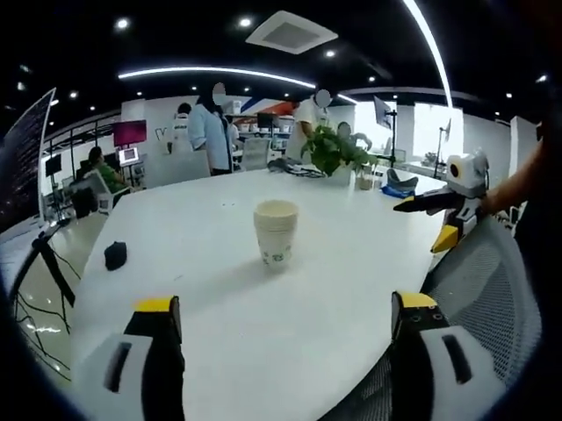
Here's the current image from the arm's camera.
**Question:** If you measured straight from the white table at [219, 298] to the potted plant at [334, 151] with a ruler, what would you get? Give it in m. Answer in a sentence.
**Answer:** The estimated distance from the potted plant at [334, 151] to the white table at [219, 298] is 0.77 m.

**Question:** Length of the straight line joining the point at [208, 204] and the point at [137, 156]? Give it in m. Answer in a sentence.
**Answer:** Going straight from the point at [208, 204] to the point at [137, 156] covers 2.48 m.

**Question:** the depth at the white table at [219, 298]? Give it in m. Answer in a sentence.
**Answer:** The camera is separated from the white table at [219, 298] by 0.25 m.

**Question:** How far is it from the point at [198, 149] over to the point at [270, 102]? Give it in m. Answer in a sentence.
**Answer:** The 3D distance between the point at [198, 149] and the point at [270, 102] comes to 5.34 m.

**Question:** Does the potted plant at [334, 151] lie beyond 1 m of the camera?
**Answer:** no

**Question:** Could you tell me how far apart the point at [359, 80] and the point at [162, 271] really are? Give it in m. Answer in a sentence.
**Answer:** distance from the point at [359, 80] to the point at [162, 271] is roughly 5.69 m

